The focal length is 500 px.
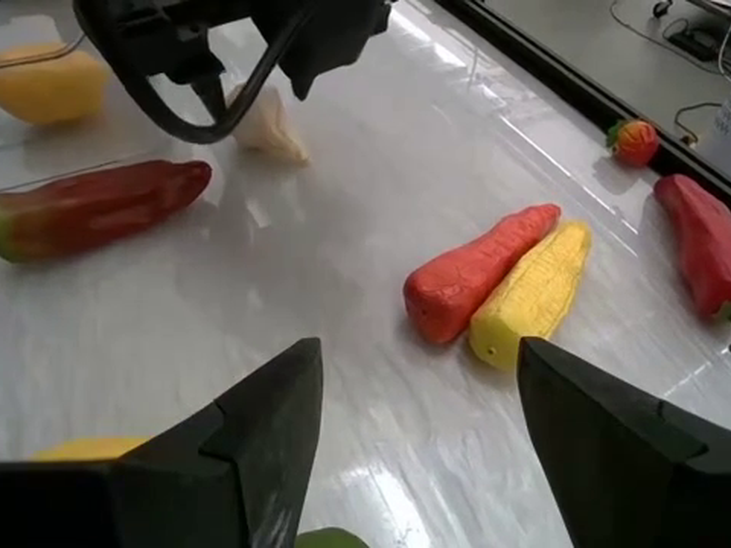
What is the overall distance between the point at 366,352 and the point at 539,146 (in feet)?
0.769

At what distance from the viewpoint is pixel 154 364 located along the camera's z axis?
0.250 meters

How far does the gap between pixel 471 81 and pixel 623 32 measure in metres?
2.708

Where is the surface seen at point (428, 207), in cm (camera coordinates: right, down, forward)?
(4.3, -4.5, 33.5)

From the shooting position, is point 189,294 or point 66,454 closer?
point 66,454

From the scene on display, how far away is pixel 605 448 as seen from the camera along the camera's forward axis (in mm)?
72

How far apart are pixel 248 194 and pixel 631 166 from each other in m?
0.288

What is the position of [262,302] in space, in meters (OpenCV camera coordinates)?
(-0.057, 0.016, 0.278)

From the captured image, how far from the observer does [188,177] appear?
310mm

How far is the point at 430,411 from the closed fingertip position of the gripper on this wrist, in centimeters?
14.1

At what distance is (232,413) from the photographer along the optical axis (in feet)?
0.233

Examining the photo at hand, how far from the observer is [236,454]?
6.0 centimetres

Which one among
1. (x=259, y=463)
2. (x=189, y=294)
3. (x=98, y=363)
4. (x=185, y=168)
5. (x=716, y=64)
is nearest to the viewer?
(x=259, y=463)

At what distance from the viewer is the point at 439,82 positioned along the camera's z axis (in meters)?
0.442

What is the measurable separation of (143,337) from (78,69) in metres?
0.214

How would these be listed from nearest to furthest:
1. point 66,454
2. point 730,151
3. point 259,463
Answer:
1. point 259,463
2. point 66,454
3. point 730,151

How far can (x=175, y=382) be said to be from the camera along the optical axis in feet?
0.800

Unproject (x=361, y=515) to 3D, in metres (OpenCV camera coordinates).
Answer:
(-0.002, 0.103, 0.209)

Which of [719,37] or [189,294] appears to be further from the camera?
[719,37]

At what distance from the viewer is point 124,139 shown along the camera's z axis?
368mm

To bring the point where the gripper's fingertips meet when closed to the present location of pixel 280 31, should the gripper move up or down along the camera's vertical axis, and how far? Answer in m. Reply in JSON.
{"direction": "up", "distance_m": 0.138}

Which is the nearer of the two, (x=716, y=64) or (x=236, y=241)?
(x=236, y=241)

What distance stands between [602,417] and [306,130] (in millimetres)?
349

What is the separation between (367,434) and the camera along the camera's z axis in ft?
0.759

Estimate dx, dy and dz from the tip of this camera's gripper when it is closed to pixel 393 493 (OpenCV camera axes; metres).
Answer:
(0.000, 0.077, 0.106)

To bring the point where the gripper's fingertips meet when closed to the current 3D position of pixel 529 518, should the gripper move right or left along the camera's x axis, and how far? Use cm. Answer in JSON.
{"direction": "right", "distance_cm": 5.9}

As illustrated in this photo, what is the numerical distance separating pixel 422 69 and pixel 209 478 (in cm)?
46.1
